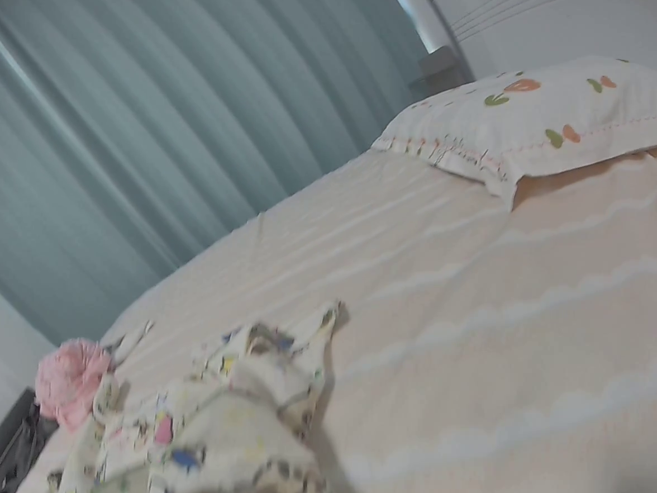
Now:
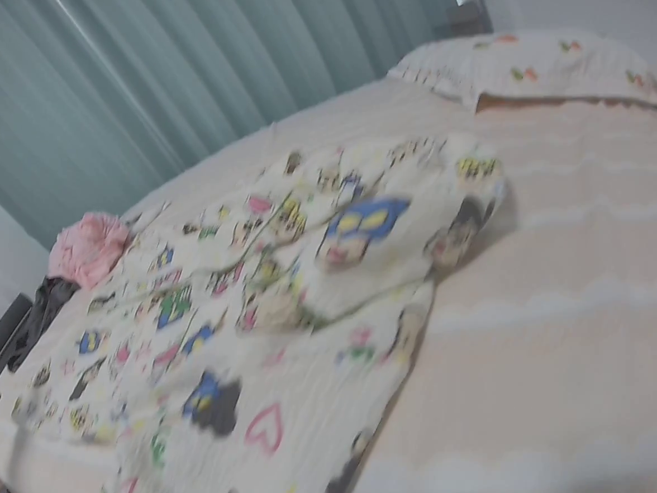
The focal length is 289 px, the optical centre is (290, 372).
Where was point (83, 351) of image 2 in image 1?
out of view
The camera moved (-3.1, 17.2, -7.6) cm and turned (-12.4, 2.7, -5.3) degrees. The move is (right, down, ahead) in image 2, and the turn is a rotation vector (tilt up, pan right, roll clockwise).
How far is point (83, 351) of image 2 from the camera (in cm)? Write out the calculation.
In image 1: out of view, so can't triangulate
Depth ~ 34.6 cm
